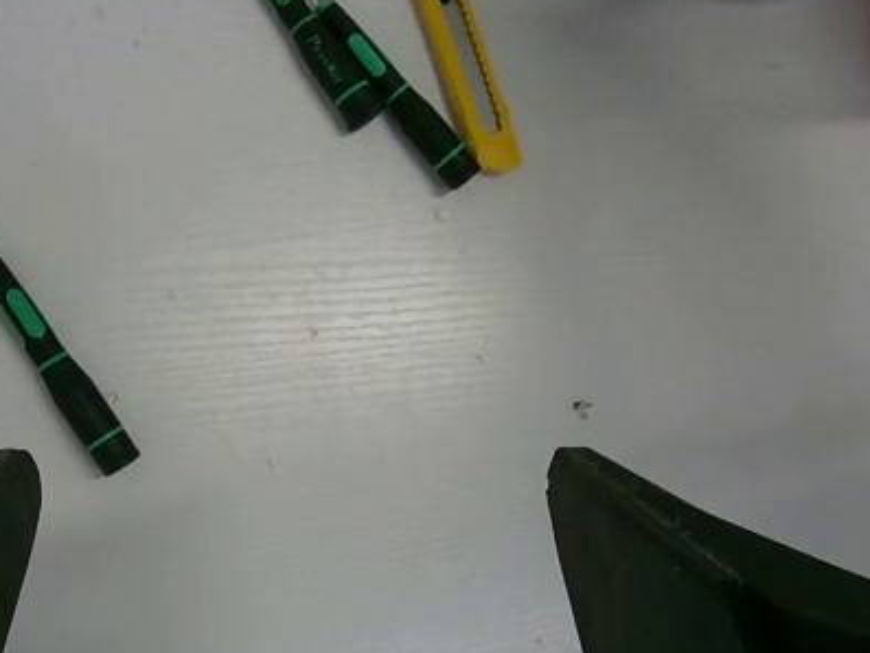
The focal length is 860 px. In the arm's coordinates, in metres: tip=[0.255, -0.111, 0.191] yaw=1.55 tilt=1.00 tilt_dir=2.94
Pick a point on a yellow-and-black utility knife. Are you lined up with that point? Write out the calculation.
Yellow-and-black utility knife: pixel (454, 31)
Spot straight below the gripper: (178, 457)
Error right in the image: about 0.119 m
Error up in the image: about 0.188 m
Image right, in the arm's axes = (cos(yaw), sin(yaw)) = (cos(1.55), sin(1.55)) = (0.021, 1.000)
Image up, in the arm's axes = (-sin(yaw), cos(yaw)) = (-1.000, 0.021)
Move = error right * image right + error up * image up = 0.119 * (0.021, 1.000) + 0.188 * (-1.000, 0.021) = (-0.186, 0.123) m
Target = tip + move = (0.255, -0.111) + (-0.186, 0.123) = (0.069, 0.012) m
Length of the move = sqrt((-0.186)^2 + 0.123^2) = 0.223 m
Lined up (within 0.02 m)? 0.223 >= 0.02, so no
